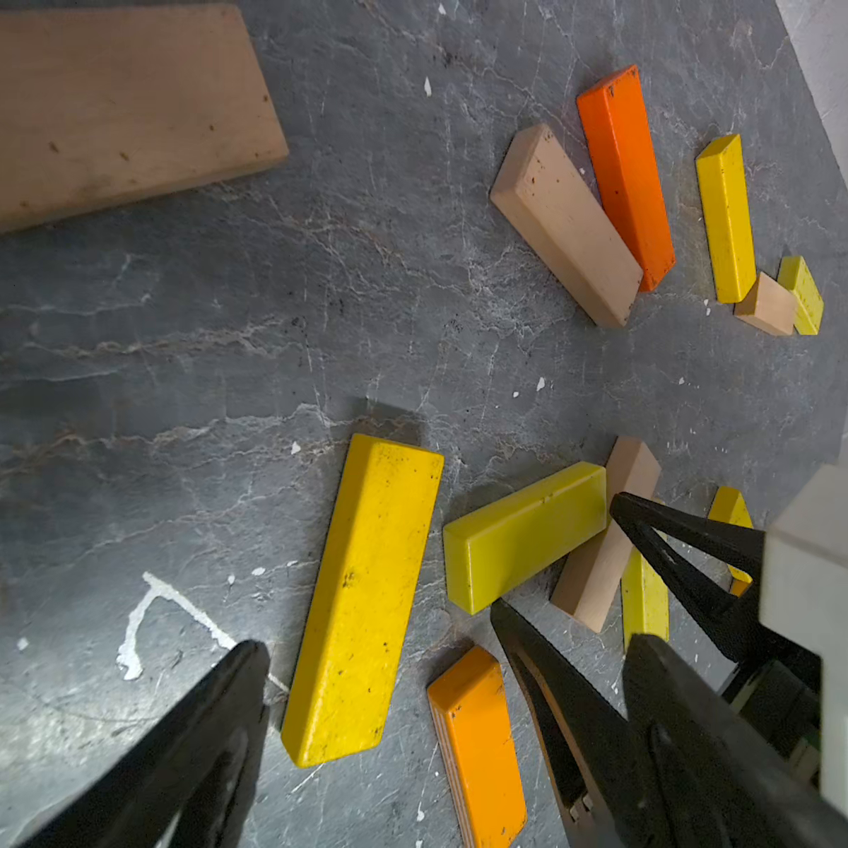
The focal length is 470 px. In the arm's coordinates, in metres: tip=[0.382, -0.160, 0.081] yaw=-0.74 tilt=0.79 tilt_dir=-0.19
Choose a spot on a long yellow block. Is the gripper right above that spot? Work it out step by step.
Long yellow block: at (362, 601)
Where the gripper would land: (325, 581)
Error right in the picture ≈ 0.011 m
Error up in the picture ≈ -0.008 m
Picture right, in the arm's axes = (cos(yaw), sin(yaw)) = (cos(-0.74), sin(-0.74)) = (0.738, -0.674)
Picture up, in the arm's axes = (-sin(yaw), cos(yaw)) = (0.674, 0.738)
Move = error right × picture right + error up × picture up = 0.011 × (0.738, -0.674) + (-0.008) × (0.674, 0.738) = (0.003, -0.013) m
New position = tip + move = (0.382, -0.160) + (0.003, -0.013) = (0.385, -0.173) m
Distance to move = √(0.003² + (-0.013)²) = 0.013 m
Lined up (within 0.02 m)? 0.013 < 0.02, so yes
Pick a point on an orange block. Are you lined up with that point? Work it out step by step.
Orange block: at (477, 750)
Where the gripper would land: (325, 581)
Error right in the picture ≈ 0.062 m
Error up in the picture ≈ -0.083 m
Picture right, in the arm's axes = (cos(yaw), sin(yaw)) = (cos(-0.74), sin(-0.74)) = (0.738, -0.674)
Picture up, in the arm's axes = (-sin(yaw), cos(yaw)) = (0.674, 0.738)
Move = error right × picture right + error up × picture up = 0.062 × (0.738, -0.674) + (-0.083) × (0.674, 0.738) = (-0.010, -0.103) m
New position = tip + move = (0.382, -0.160) + (-0.010, -0.103) = (0.372, -0.263) m
Distance to move = √((-0.010)² + (-0.103)²) = 0.103 m
Lined up (within 0.02 m)? 0.103 ≥ 0.02, so no
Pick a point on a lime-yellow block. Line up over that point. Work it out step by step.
Lime-yellow block: at (525, 536)
Where the gripper would land: (325, 581)
Error right in the picture ≈ 0.081 m
Error up in the picture ≈ -0.004 m
Picture right, in the arm's axes = (cos(yaw), sin(yaw)) = (cos(-0.74), sin(-0.74)) = (0.738, -0.674)
Picture up, in the arm's axes = (-sin(yaw), cos(yaw)) = (0.674, 0.738)
Move = error right × picture right + error up × picture up = 0.081 × (0.738, -0.674) + (-0.004) × (0.674, 0.738) = (0.057, -0.058) m
New position = tip + move = (0.382, -0.160) + (0.057, -0.058) = (0.439, -0.218) m
Distance to move = √(0.057² + (-0.058)²) = 0.081 m
Lined up already (within 0.02 m)? 0.081 ≥ 0.02, so no
